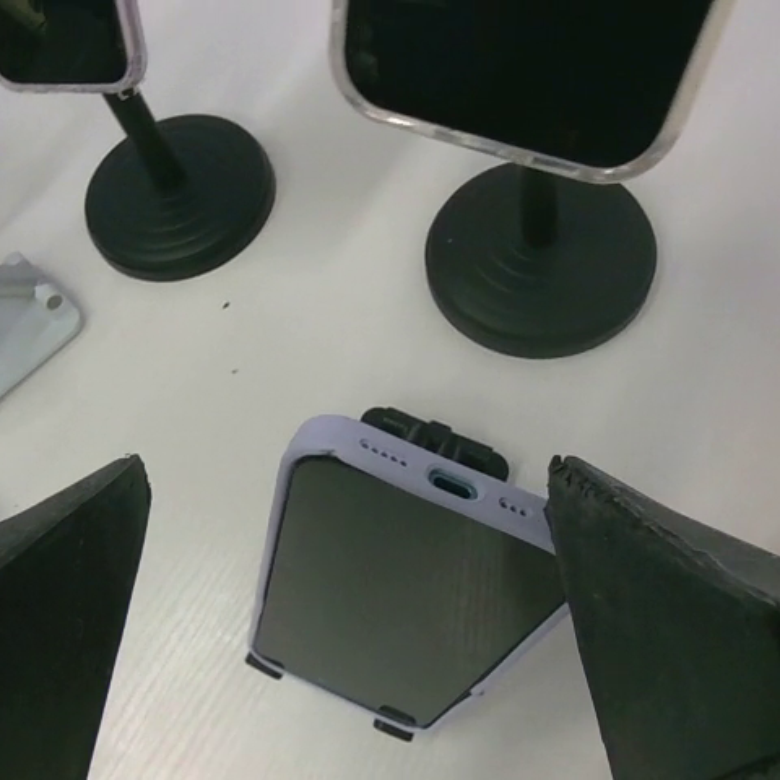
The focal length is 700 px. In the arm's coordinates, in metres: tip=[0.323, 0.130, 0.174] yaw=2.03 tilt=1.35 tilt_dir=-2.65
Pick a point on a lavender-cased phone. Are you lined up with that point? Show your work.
Lavender-cased phone: at (400, 593)
Going straight down, the gripper lands at: (358, 497)
Error right in the image ≈ 0.006 m
Error up in the image ≈ -0.015 m
Image right, in the arm's axes = (cos(yaw), sin(yaw)) = (cos(2.03), sin(2.03)) = (-0.443, 0.896)
Image up, in the arm's axes = (-sin(yaw), cos(yaw)) = (-0.896, -0.443)
Move = error right × image right + error up × image up = 0.006 × (-0.443, 0.896) + (-0.015) × (-0.896, -0.443) = (0.011, 0.012) m
New position = tip + move = (0.323, 0.130) + (0.011, 0.012) = (0.334, 0.142) m
Length of the move = √(0.011² + 0.012²) = 0.016 m
Lined up (within 0.02 m)? 0.016 < 0.02, so yes
